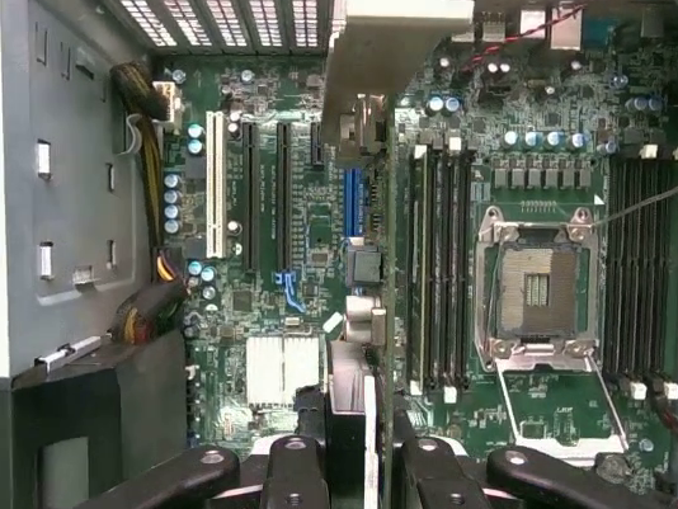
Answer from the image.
Q: Can you see an empty processor socket?
A: Yes.
Q: How long would a straight line from point (x=403, y=452) to point (x=31, y=296) be (centimetres)?
A: About 14.5cm.
Q: Need to know the nearer one: point (x=187, y=188) or point (x=188, y=22).
A: Point (x=188, y=22).
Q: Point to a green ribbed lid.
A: No green ribbed lid in this image.
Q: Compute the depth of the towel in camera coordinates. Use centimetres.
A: Not in view.
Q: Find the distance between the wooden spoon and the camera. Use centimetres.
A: Can't see any wooden spoon.
